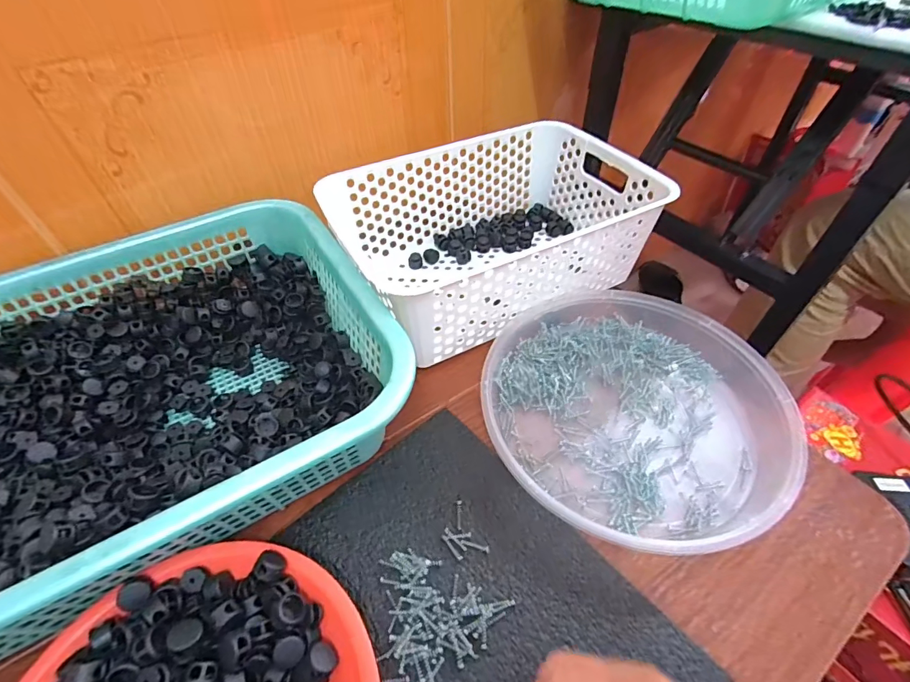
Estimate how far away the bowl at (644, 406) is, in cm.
35.7
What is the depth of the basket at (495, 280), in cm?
45.9
